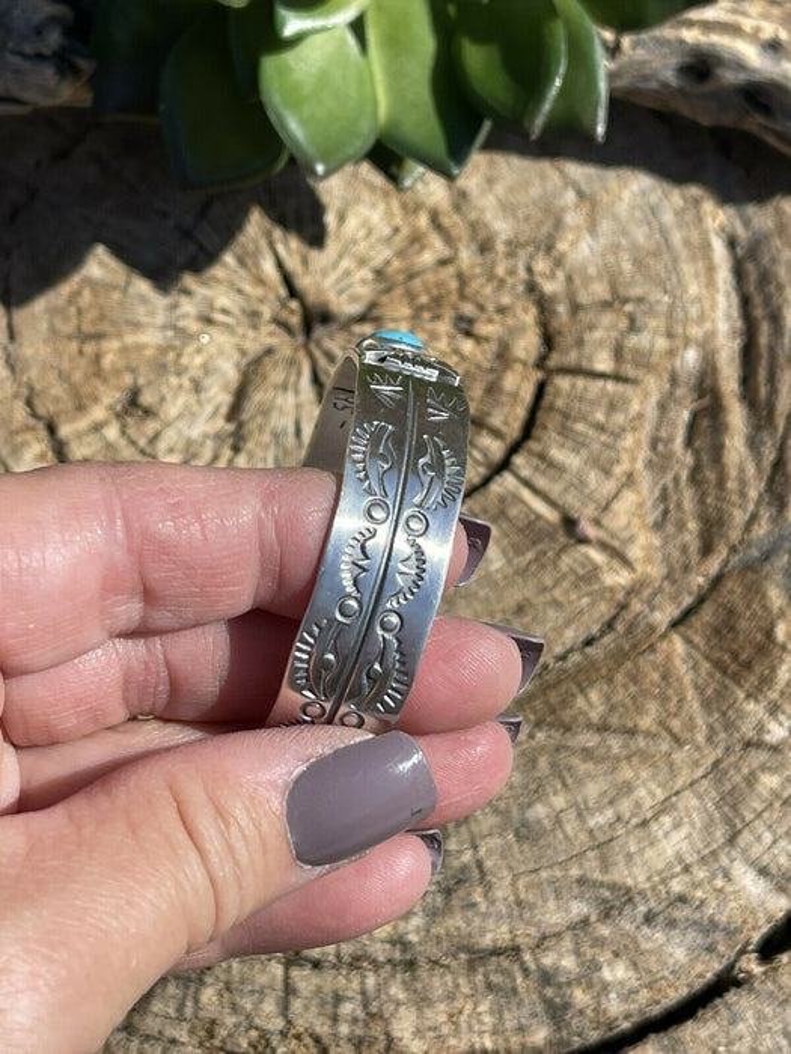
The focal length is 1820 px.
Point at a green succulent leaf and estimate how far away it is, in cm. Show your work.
Pixel: (213, 113)
Endpoints: (187, 29), (235, 182)
Size in the image = √((235 − 187)² + (182 − 29)²) = 160 px
Real size ≈ 2.4 cm
Distance = focal length × real size ÷ size in the image = 1820 × 2.4 ÷ 160 = 27.3 cm
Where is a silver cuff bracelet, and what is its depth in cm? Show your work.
Pixel: (378, 530)
Endpoints: (345, 723), (412, 335)
Size in the image = √((412 − 345)² + (723 − 335)²) = 394 px
Real size ≈ 5.1 cm
Distance = focal length × real size ÷ size in the image = 1820 × 5.1 ÷ 394 = 23.6 cm
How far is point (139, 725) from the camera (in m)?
0.256
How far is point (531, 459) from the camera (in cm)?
28.4
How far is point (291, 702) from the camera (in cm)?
23.9
